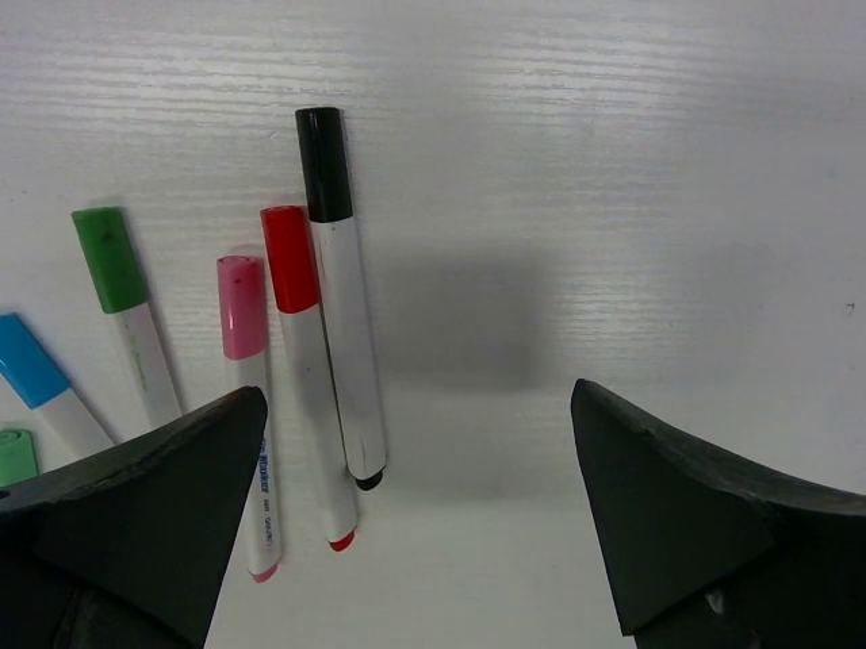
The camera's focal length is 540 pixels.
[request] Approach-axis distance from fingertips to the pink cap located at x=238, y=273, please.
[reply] 1.4 inches
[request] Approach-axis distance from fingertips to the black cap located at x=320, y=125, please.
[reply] 2.1 inches
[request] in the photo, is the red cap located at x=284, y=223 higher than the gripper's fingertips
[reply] yep
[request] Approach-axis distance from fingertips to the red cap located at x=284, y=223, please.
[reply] 1.6 inches
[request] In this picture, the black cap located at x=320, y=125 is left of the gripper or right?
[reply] left
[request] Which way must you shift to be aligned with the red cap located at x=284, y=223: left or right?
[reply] left
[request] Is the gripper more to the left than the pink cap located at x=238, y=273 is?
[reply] nope
